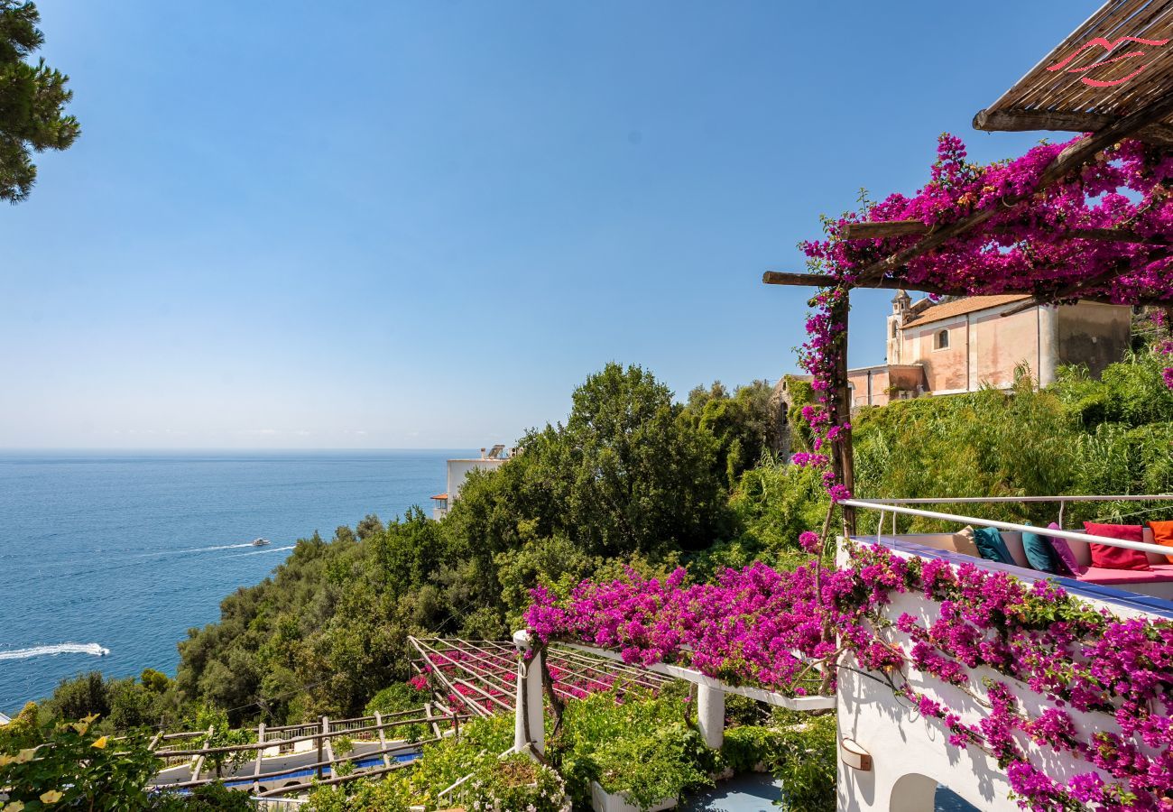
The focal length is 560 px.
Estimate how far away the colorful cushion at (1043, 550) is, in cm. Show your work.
Edges: (1022, 533), (1058, 573)
True span ~ 42.3 cm
Span in pixels = sqrt((1058 - 1022)**2 + (573 - 533)**2) = 54 px
Distance = focal length * true span / span in pixels = 560 * 42.3 / 54 = 438.7 cm
